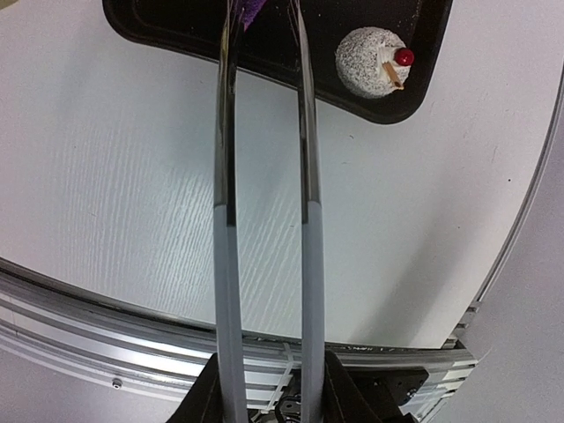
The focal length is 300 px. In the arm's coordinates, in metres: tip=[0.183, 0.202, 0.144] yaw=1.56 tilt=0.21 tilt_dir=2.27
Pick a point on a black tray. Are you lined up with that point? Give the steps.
Black tray: at (176, 22)
Where the gripper would land: (242, 218)
Gap right in the picture: about -0.043 m
Gap up in the picture: about 0.149 m
Picture right, in the arm's axes = (cos(yaw), sin(yaw)) = (cos(1.56), sin(1.56)) = (0.011, 1.000)
Picture up, in the arm's axes = (-sin(yaw), cos(yaw)) = (-1.000, 0.011)
Move = gap right * picture right + gap up * picture up = -0.043 * (0.011, 1.000) + 0.149 * (-1.000, 0.011) = (-0.149, -0.041) m
Goal = tip + move = (0.183, 0.202) + (-0.149, -0.041) = (0.034, 0.161) m
Length of the move = sqrt((-0.149)^2 + (-0.041)^2) = 0.155 m
Lined up (within 0.02 m)? 0.155 >= 0.02, so no
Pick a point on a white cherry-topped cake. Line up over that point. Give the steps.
White cherry-topped cake: at (370, 60)
Where the gripper would land: (242, 218)
Gap right in the picture: about 0.086 m
Gap up in the picture: about 0.118 m
Picture right, in the arm's axes = (cos(yaw), sin(yaw)) = (cos(1.56), sin(1.56)) = (0.011, 1.000)
Picture up, in the arm's axes = (-sin(yaw), cos(yaw)) = (-1.000, 0.011)
Move = gap right * picture right + gap up * picture up = 0.086 * (0.011, 1.000) + 0.118 * (-1.000, 0.011) = (-0.117, 0.087) m
Goal = tip + move = (0.183, 0.202) + (-0.117, 0.087) = (0.066, 0.289) m
Length of the move = sqrt((-0.117)^2 + 0.087^2) = 0.146 m
Lined up to begin with (within 0.02 m)? 0.146 >= 0.02, so no
